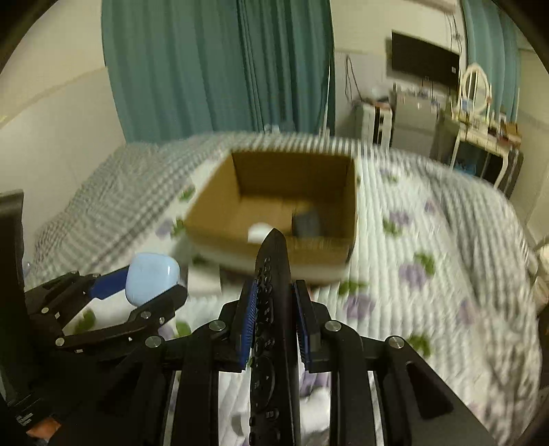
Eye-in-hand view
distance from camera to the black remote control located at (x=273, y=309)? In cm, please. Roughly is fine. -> 10 cm
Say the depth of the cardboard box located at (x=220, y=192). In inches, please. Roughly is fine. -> 14 in
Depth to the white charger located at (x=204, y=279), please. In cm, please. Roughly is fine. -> 30 cm
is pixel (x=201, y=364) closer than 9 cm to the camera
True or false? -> True
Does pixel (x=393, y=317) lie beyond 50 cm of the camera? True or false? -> False
